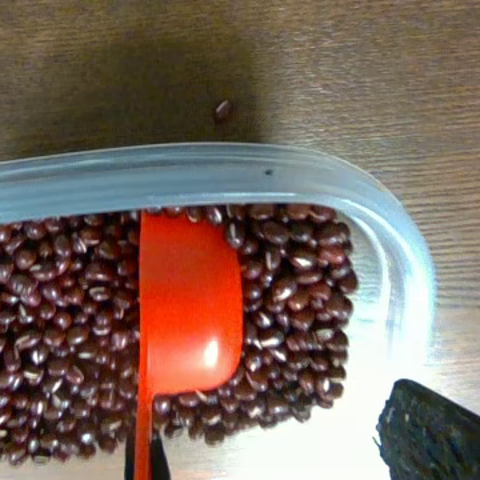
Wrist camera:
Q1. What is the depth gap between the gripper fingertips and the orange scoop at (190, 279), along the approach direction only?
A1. 3.2 centimeters.

